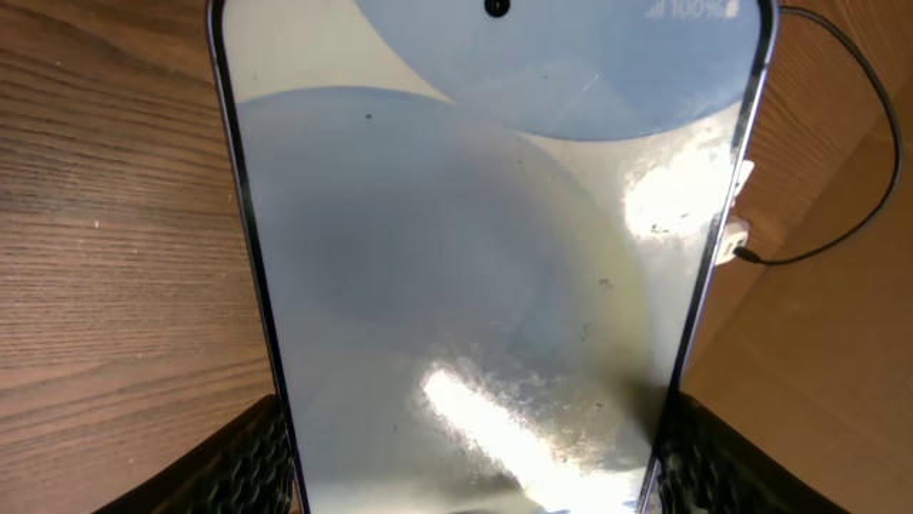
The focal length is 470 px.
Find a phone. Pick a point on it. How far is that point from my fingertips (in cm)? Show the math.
Where the fingertips would meet: at (453, 423), depth ≈ 9.5 cm
Phone: at (487, 144), depth ≈ 7.1 cm
Forward = object depth − fingertip depth = 7.1 − 9.5 = -2.4 cm
Right of the fingertips ≈ 0.5 cm
Down from the fingertips ≈ -5.1 cm
Distance = √(forward² + right² + down²) = √((-2.4)² + 0.5² + (-5.1)²) = 5.7 cm
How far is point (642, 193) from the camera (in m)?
0.07
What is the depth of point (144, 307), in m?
0.23
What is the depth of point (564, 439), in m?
0.09
